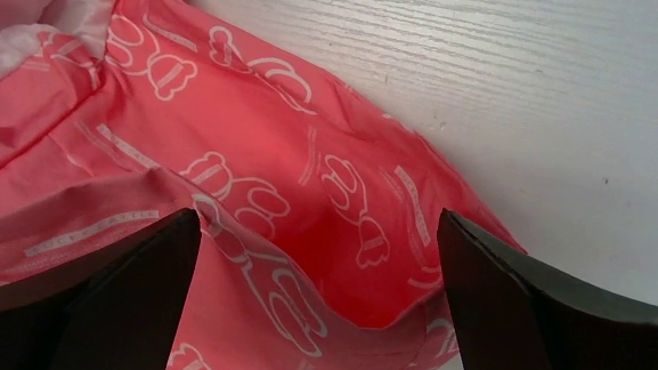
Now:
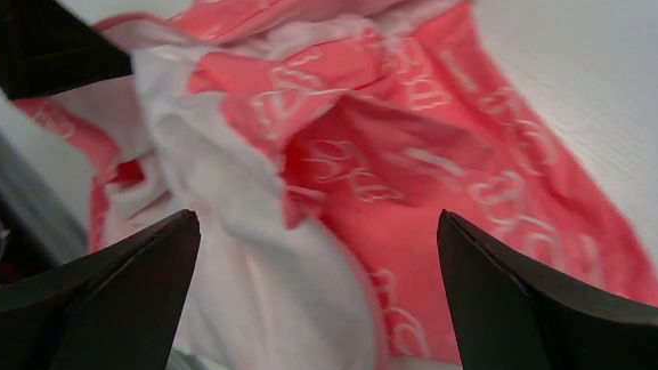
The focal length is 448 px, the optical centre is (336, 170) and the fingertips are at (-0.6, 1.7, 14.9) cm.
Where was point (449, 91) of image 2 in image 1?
[188, 57]
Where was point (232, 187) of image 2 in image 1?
out of view
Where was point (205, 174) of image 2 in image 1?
out of view
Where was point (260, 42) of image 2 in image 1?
out of view
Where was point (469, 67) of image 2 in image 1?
[171, 23]
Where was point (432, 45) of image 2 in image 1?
[136, 13]
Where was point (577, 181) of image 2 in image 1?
[352, 107]
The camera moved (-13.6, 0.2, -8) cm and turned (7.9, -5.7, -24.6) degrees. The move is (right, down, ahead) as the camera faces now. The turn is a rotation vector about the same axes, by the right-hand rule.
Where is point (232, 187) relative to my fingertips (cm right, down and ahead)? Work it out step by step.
Match in image 1: out of view, so can't triangulate
Depth ≈ 27.5 cm
Right of the camera = (x − centre x) × depth / focal length = (232 − 336) × 27.5 / 448 = -6.4 cm
Down from the camera = (y − centre y) × depth / focal length = (187 − 170) × 27.5 / 448 = 1.0 cm
From the fingertips = (right, down, depth) − fingertips = (-6.4, 1.0, 27.5) − (-0.6, 1.7, 14.9) = (-5.8, -0.7, 12.6) cm
If I closed now, would that point be between the fingertips? no
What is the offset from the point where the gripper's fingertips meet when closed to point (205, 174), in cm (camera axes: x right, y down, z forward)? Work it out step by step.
Match in image 1: out of view, so can't triangulate
Depth ≈ 28.2 cm
Right of the camera = (x − centre x) × depth / focal length = (205 − 336) × 28.2 / 448 = -8.2 cm
Down from the camera = (y − centre y) × depth / focal length = (174 − 170) × 28.2 / 448 = 0.3 cm
From the fingertips = (right, down, depth) − fingertips = (-8.2, 0.3, 28.2) − (-0.6, 1.7, 14.9) = (-7.6, -1.4, 13.3) cm
If I closed now, would that point be between the fingertips? no
